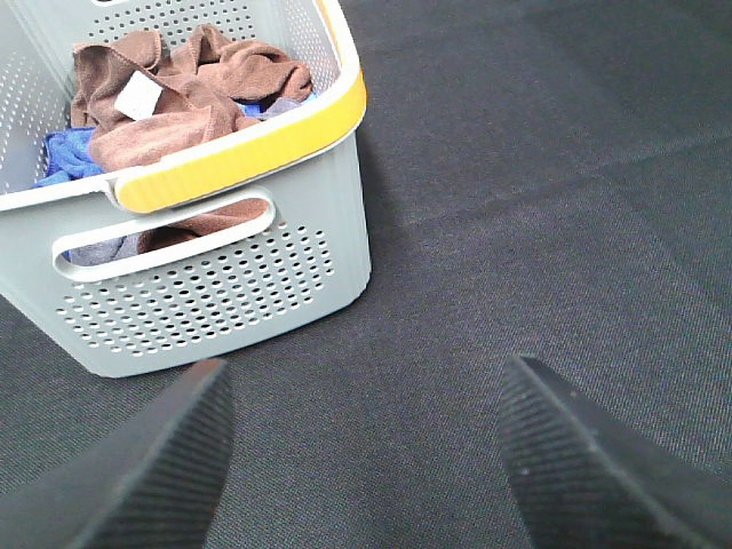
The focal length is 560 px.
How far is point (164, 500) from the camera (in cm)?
8.4
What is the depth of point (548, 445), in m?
0.095
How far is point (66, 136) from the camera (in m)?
0.481
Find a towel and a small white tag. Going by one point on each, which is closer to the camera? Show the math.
Towel: pixel (212, 71), depth ≈ 56.2 cm
Small white tag: pixel (135, 102), depth ≈ 44.0 cm
Compare the depths: 44.0 < 56.2
Answer: small white tag
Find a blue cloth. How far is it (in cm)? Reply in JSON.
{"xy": [70, 162], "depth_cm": 47.5}
